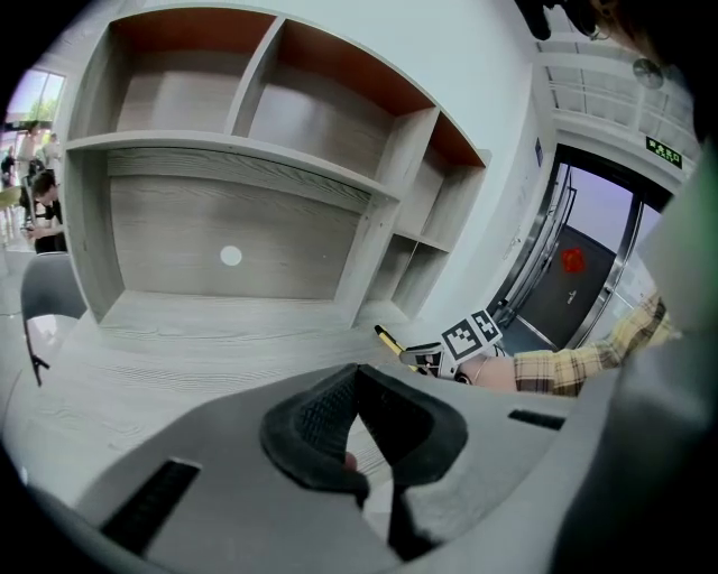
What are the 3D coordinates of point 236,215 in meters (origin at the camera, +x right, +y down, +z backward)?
(-0.256, -0.144, -0.296)

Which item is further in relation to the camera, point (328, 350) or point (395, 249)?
point (395, 249)

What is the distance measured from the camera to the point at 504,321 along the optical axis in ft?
7.269

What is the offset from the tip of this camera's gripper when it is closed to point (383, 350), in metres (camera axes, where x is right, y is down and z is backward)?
(0.054, 0.110, -0.286)

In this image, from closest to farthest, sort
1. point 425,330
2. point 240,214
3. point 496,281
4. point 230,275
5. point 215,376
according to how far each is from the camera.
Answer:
point 215,376 → point 240,214 → point 230,275 → point 425,330 → point 496,281

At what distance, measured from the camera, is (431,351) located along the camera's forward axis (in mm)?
287

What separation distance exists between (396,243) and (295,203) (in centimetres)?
33.3

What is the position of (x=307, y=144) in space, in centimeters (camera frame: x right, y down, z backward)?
(-10.3, -29.0, -28.2)

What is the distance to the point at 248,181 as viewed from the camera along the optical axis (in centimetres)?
26.8

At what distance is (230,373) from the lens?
22.4cm

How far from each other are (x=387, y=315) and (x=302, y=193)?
1.424ft

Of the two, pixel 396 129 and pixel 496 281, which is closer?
pixel 396 129

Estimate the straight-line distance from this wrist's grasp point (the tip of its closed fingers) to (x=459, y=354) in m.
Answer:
0.206

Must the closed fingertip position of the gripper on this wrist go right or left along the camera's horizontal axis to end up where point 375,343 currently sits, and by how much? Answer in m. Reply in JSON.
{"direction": "right", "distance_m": 0.036}

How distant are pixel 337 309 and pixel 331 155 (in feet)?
1.310

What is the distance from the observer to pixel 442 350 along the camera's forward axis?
0.271 meters

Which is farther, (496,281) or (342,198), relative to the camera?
(496,281)

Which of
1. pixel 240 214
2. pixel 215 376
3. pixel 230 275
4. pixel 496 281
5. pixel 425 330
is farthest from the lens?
pixel 496 281

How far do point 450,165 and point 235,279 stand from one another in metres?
0.722

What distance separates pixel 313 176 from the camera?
0.313 meters

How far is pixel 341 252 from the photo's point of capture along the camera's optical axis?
456 millimetres

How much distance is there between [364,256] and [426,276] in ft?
0.844

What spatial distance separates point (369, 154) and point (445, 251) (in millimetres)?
350

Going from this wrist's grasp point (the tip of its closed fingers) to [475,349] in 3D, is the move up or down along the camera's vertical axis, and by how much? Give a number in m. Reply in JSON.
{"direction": "down", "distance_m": 0.047}

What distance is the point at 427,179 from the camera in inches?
17.94

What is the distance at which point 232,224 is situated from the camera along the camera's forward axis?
0.302 metres

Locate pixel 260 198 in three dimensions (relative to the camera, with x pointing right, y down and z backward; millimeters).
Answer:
(-203, -178, -302)
